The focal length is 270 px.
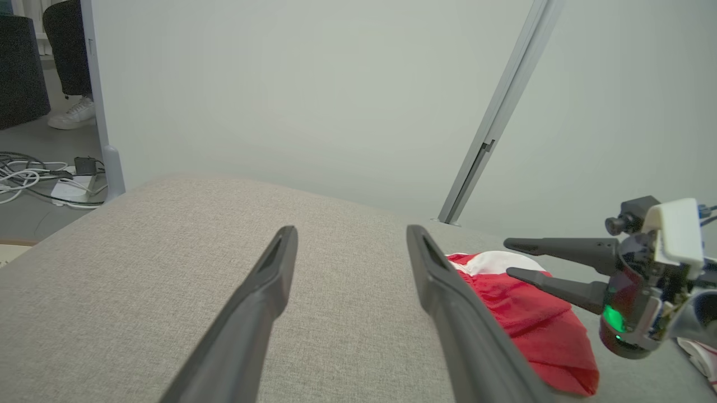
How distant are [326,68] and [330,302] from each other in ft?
1.870

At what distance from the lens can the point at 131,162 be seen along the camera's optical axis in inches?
30.22

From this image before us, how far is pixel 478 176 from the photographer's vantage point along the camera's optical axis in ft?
2.558

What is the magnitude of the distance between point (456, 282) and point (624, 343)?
0.238m

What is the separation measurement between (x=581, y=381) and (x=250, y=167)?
2.574 feet

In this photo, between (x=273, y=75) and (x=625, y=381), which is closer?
(x=625, y=381)

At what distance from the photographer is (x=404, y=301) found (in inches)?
11.82

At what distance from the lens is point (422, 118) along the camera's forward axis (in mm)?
696

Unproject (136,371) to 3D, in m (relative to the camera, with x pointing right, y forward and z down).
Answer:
(-0.160, 0.189, 0.114)

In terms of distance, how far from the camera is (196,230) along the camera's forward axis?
0.330m

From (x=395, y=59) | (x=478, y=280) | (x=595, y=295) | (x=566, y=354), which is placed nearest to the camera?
(x=595, y=295)

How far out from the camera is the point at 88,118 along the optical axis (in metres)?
1.470

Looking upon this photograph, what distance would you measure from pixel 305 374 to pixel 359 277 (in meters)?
0.125

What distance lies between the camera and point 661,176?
2.445ft

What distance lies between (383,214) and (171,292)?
1.098 feet

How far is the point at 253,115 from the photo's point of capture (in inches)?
27.51

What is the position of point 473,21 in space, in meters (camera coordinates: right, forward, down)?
(0.254, 0.593, -0.426)

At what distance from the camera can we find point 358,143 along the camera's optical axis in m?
0.728

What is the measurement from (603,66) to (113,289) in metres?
0.990

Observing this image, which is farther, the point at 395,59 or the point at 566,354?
the point at 395,59

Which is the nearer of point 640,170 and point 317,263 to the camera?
point 317,263

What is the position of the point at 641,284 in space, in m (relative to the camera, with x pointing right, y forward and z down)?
(0.207, 0.191, 0.052)

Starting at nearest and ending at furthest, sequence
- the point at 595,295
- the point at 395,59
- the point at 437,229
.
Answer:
1. the point at 595,295
2. the point at 437,229
3. the point at 395,59
